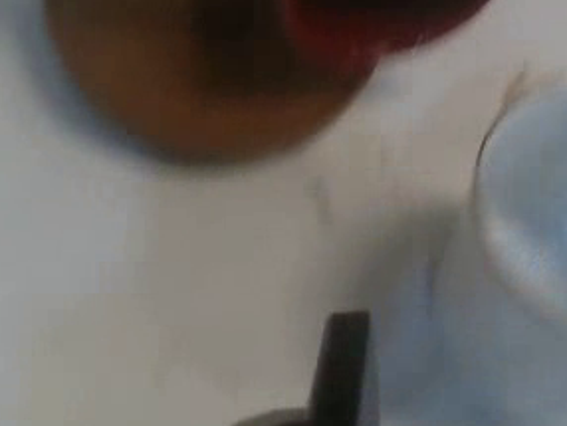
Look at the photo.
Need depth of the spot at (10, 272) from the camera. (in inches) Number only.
18.5
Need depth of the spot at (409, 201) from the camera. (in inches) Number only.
19.9
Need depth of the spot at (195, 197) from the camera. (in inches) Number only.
19.5
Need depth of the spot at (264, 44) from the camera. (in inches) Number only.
20.6
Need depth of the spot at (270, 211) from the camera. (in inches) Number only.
19.5
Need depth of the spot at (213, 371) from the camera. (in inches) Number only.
18.1
